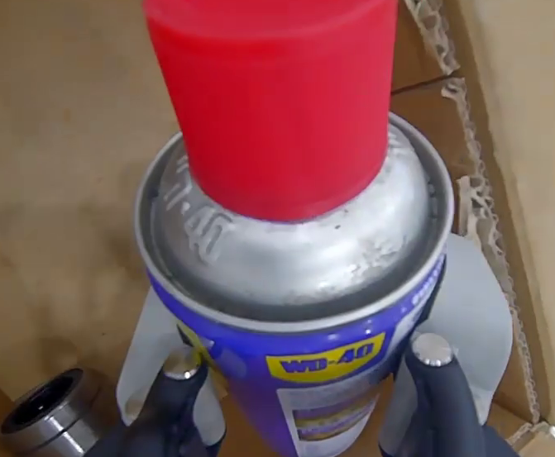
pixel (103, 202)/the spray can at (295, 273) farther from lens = pixel (103, 202)
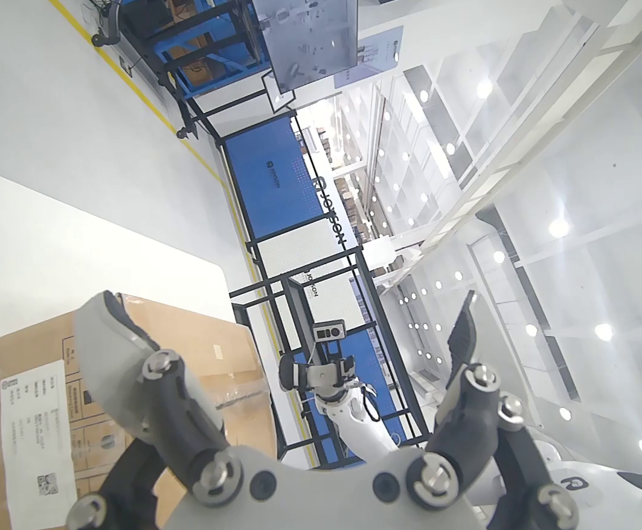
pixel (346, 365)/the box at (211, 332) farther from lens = pixel (346, 365)
